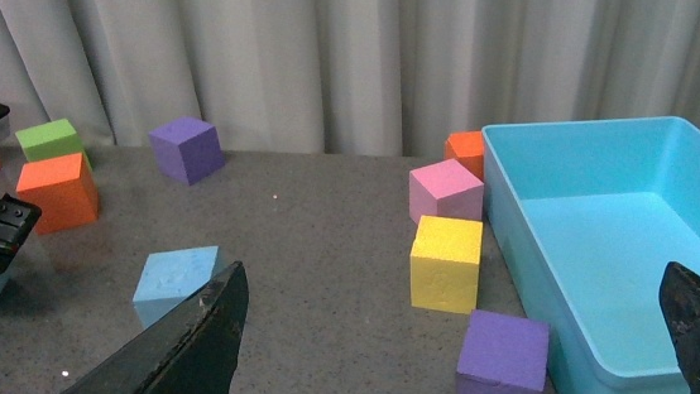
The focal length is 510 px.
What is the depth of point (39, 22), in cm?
61.7
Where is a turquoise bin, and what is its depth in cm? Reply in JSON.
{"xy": [597, 201], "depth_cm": 60.4}
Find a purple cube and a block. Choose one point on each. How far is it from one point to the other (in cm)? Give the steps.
Purple cube: pixel (187, 149), depth ≈ 62.3 cm
Block: pixel (504, 352), depth ≈ 34.4 cm
Offset across the image ≈ 36.8 cm
Depth offset = 62.3 − 34.4 = 27.9 cm
Straight-line distance = √(offset across the image² + depth offset²) = √(36.8² + 27.9²) = 46.2 cm
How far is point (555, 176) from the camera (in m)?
0.597
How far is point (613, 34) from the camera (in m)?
0.667
